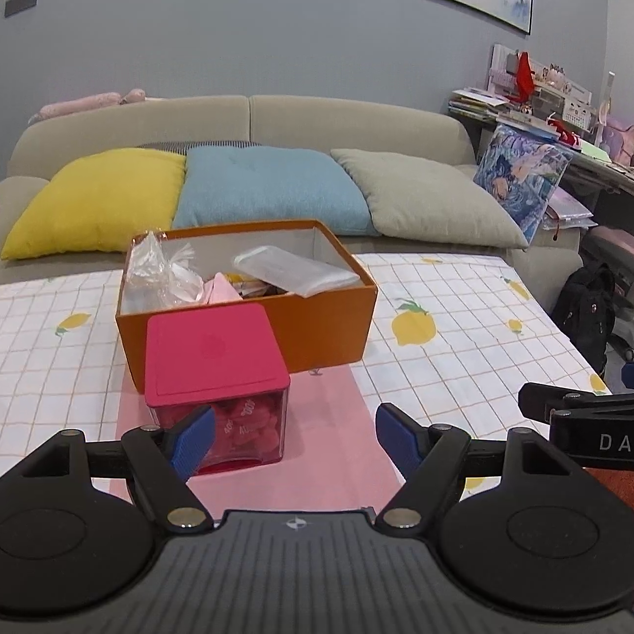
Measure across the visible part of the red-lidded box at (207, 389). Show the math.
Actual size ≈ 11.9 cm
Edge pixels: (144, 396), (289, 380)
Size in pixels = √((289 − 144)² + (396 − 380)²) = 146 px
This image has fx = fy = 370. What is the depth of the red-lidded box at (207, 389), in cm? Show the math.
Depth = focal length × actual size ÷ size in pixels = 370 × 11.9 ÷ 146 = 30.2 cm
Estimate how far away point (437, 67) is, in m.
1.312
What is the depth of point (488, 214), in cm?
79.0
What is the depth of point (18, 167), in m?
1.033
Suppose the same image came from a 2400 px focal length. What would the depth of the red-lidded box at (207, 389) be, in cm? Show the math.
Depth = focal length × actual size ÷ size in pixels = 2400 × 11.9 ÷ 146 = 195.6 cm
